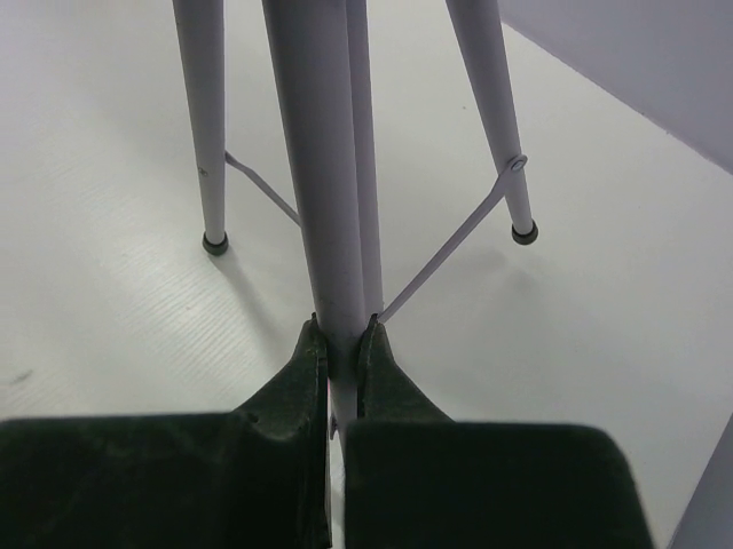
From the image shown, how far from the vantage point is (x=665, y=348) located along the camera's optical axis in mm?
348

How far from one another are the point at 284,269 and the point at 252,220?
0.05 m

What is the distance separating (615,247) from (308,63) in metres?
0.39

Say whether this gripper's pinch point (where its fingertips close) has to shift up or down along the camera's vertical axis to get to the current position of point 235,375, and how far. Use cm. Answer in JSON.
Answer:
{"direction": "down", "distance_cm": 4.9}

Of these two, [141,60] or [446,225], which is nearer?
[446,225]

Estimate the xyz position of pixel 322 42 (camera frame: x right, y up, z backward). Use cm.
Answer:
(-0.8, 3.9, -7.4)

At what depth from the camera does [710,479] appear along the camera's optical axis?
0.31m

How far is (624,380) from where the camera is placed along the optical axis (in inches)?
13.08

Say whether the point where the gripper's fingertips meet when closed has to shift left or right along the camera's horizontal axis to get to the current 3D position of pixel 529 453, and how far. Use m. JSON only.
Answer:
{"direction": "right", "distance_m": 0.018}

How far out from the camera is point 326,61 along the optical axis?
0.07 m

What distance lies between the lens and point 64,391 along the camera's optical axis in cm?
29.5

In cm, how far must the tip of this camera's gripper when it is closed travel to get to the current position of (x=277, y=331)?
18.9

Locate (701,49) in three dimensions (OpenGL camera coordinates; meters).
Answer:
(0.336, 0.231, -0.451)

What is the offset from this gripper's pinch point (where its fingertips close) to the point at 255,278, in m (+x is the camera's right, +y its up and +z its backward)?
(-0.081, 0.019, -0.196)

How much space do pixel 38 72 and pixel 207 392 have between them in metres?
0.36

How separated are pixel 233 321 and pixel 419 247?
158 mm

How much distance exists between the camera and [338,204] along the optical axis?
0.09 m

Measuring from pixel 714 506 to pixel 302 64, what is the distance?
1.249 ft

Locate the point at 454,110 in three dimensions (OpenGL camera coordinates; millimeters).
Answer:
(85, 168, -451)

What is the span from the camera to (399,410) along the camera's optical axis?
80 millimetres

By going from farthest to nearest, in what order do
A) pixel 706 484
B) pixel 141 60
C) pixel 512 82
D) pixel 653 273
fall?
1. pixel 512 82
2. pixel 141 60
3. pixel 653 273
4. pixel 706 484

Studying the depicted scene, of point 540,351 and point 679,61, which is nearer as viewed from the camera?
point 540,351

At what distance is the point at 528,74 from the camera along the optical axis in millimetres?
488

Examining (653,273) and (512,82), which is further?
(512,82)

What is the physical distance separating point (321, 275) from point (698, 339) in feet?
1.22

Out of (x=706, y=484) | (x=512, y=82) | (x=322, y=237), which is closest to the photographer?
(x=322, y=237)

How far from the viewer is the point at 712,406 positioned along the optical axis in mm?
330
